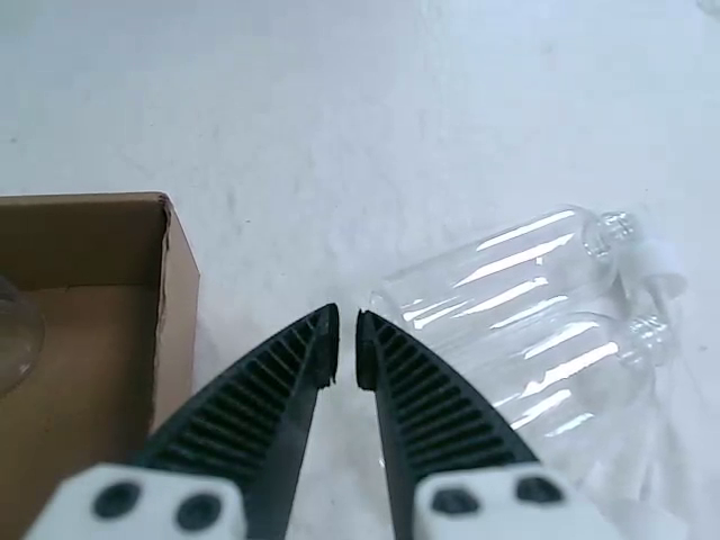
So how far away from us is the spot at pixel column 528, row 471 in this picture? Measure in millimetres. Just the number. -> 77
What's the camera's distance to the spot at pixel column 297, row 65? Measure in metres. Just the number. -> 0.303
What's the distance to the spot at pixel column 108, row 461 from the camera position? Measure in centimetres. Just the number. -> 18.0
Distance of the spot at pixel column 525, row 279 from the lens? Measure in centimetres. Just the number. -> 22.8
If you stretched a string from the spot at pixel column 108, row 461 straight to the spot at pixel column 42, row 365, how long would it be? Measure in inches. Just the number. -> 1.9
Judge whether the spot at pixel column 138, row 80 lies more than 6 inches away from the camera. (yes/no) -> Yes
